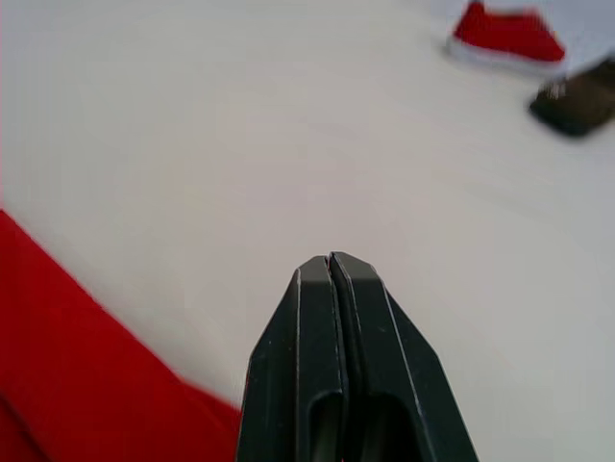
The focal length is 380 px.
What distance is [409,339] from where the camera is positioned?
2.56 inches

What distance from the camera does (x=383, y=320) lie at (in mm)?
67

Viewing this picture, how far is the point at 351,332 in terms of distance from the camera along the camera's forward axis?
0.217 feet

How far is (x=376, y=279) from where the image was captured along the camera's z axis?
7.7 centimetres

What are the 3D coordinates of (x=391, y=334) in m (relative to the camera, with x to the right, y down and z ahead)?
(0.014, 0.018, 0.065)

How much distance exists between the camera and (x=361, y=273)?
78mm

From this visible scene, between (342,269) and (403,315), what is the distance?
1.6 cm

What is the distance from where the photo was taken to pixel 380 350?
6.2 centimetres

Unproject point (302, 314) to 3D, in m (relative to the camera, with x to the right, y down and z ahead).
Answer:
(-0.001, 0.015, 0.068)

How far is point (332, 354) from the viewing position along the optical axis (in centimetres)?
6.2

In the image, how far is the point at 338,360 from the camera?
0.06m

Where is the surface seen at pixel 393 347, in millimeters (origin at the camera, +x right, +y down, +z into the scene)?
(14, 20, 62)

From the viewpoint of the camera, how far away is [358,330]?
6.5cm
